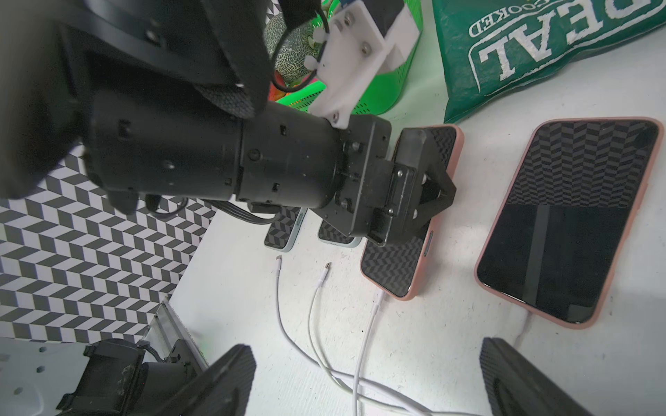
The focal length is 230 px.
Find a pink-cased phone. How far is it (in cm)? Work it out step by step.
Location: (542, 192)
Edges: (529, 311), (602, 118)
Span in pixels = sqrt((602 - 529)**2 + (311 - 118)**2) = 206 px
Actual span ~ 14.6 cm
Depth = focal length * actual span / span in pixels = 230 * 14.6 / 206 = 16.3 cm
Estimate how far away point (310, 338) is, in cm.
25.7
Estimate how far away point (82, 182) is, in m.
0.465
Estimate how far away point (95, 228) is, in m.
0.487
